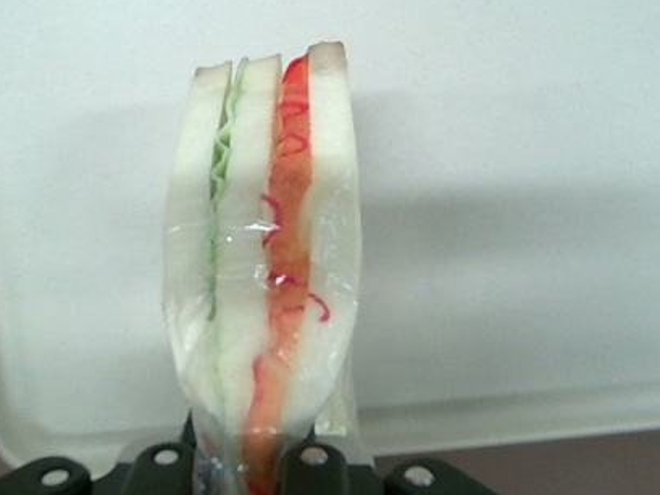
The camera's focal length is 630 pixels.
**Question:** depth from camera for the sandwich at pixel [260, 281]
I need it in cm.
**Answer:** 13.7 cm

**Question:** What is the depth value of the tray at pixel [560, 103], in cm?
**Answer:** 27.5 cm

**Question:** how far away is the sandwich at pixel [260, 281] from pixel [270, 115]
I need it in cm.
**Answer:** 4.9 cm

**Question:** Tell which is farther away: pixel [270, 115] or pixel [423, 426].
**Answer:** Pixel [423, 426]

**Question:** Pixel [473, 395] vs pixel [107, 81]: is the first one nearer the camera?
**Answer:** Nope

